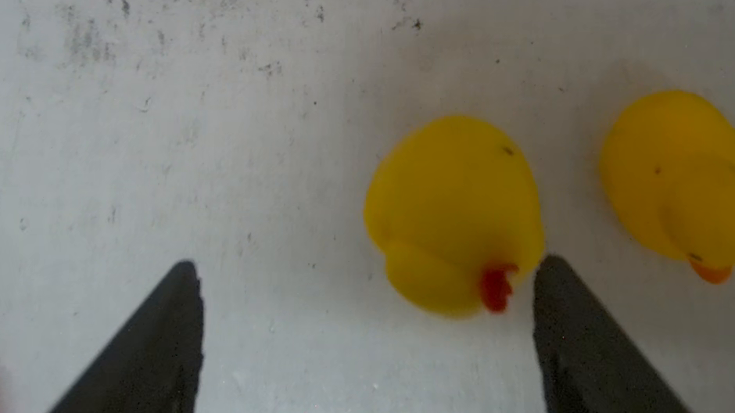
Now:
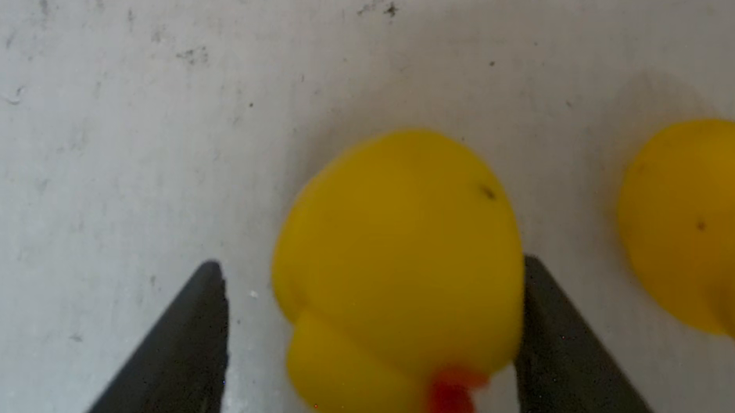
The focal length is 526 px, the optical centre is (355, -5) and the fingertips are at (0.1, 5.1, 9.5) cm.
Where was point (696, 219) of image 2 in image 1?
[654, 166]
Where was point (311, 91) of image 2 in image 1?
[360, 90]
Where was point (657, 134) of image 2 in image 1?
[629, 105]
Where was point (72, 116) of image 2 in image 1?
[185, 118]
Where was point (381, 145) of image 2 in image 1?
[431, 128]
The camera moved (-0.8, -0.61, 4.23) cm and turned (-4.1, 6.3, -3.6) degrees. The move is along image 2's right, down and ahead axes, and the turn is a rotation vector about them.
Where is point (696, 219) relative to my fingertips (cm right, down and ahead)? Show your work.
Match in image 1: (654, 166)
Lens distortion: small
Without the rotation = (654, 166) rotated by (4.1, -6.3, 3.6) degrees = (567, 133)
Shift in x = 567 - 696 = -129 px
Pixels from centre = 567 - 355 = 212 px
Depth = (focal length · move right - pixels from centre · move ahead) / shift = (526 · (-0.8) - 212 · 4.23) / (-129) = (-420.8 - 896.76) / (-129) = -1317.56 / (-129) = 10.2 cm
Right of the camera ≈ 6.6 cm
Down from the camera ≈ 4.1 cm
Offset = (right, down, depth) - fingertips = (6.6, 4.1, 10.2) - (0.1, 5.1, 9.5) = (6.5, -1.0, 0.7) cm
Would closing now pinch that exact spot? no
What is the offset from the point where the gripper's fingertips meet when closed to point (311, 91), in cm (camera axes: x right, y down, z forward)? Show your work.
Match in image 1: (360, 90)
Lens distortion: small
Without the rotation = (360, 90) rotated by (4.1, -6.3, 3.6) degrees = (297, 50)
Shift in y = 50 - 91 = -41 px
Pixels from centre = 50 - (-5) = 55 px
Depth = (focal length · move down - pixels from centre · move ahead) / shift = (526 · (-0.61) - 55 · 4.23) / (-41) = (-320.86 - 232.65) / (-41) = -553.51 / (-41) = 13.5 cm
Right of the camera ≈ -1.1 cm
Down from the camera ≈ 2.3 cm
Offset = (right, down, depth) - fingertips = (-1.1, 2.3, 13.5) - (0.1, 5.1, 9.5) = (-1.2, -2.8, 4.0) cm
Would closing now pinch that exact spot? no
